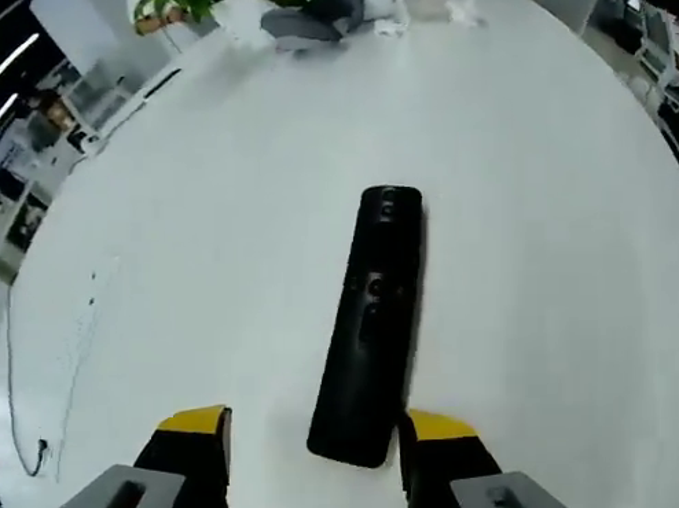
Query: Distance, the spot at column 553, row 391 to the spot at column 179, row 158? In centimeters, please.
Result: 39.0
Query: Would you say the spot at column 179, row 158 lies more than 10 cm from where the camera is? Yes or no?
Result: yes
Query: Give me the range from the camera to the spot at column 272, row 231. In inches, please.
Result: 7.6
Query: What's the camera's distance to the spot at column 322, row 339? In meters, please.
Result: 0.149
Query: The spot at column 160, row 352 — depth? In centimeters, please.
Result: 17.0
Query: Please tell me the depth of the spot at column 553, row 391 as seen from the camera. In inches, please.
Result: 4.0
